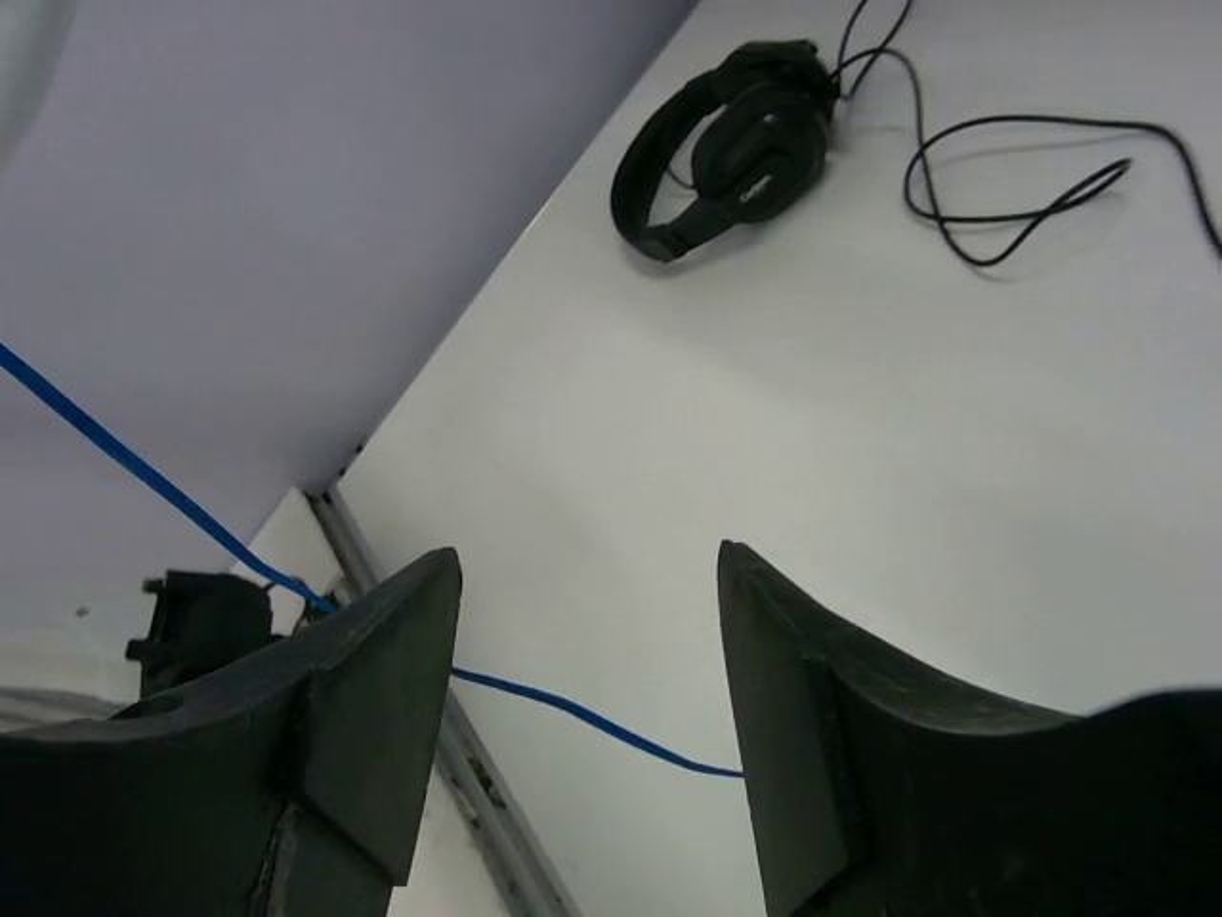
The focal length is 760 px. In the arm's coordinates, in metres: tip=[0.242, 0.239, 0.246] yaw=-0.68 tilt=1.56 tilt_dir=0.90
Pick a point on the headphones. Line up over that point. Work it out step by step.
Headphones: at (760, 151)
Spot straight below the gripper: (946, 807)
Error right in the image ≈ 0.013 m, ignoring height (the point only appears left of the landing spot because of the viewpoint)
Error up in the image ≈ 0.363 m
Image right, in the arm's axes = (cos(yaw), sin(yaw)) = (cos(-0.68), sin(-0.68)) = (0.778, -0.629)
Image up, in the arm's axes = (-sin(yaw), cos(yaw)) = (0.629, 0.778)
Move = error right × image right + error up × image up = 0.013 × (0.778, -0.629) + 0.363 × (0.629, 0.778) = (0.238, 0.274) m
New position = tip + move = (0.242, 0.239) + (0.238, 0.274) = (0.480, 0.513) m
Distance to move = √(0.238² + 0.274²) = 0.363 m
Lined up already (within 0.02 m)? 0.363 ≥ 0.02, so no
